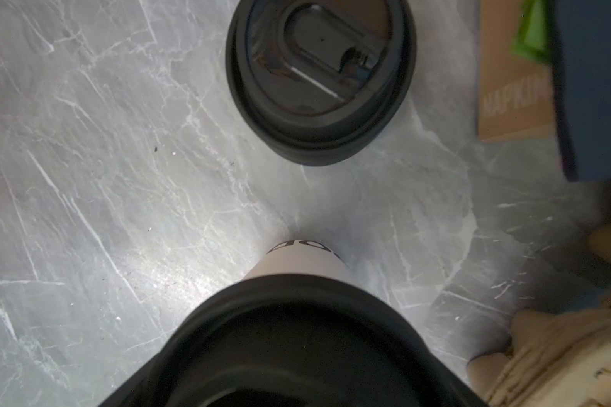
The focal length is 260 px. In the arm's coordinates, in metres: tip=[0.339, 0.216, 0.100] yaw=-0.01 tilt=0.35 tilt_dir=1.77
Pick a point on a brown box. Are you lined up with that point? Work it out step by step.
Brown box: at (512, 101)
Where the gripper would land: (299, 277)
Offset right in the image ≈ 0.107 m
Offset up in the image ≈ 0.099 m
Image right, in the arm's axes = (cos(yaw), sin(yaw)) = (cos(-0.01), sin(-0.01)) = (1.000, -0.010)
Image up, in the arm's axes = (-sin(yaw), cos(yaw)) = (0.010, 1.000)
Move = offset right × image right + offset up × image up = 0.107 × (1.000, -0.010) + 0.099 × (0.010, 1.000) = (0.108, 0.098) m
Target = tip + move = (0.339, 0.216) + (0.108, 0.098) = (0.447, 0.314) m
Distance to move = √(0.108² + 0.098²) = 0.146 m
Lined up (within 0.02 m)? 0.146 ≥ 0.02, so no
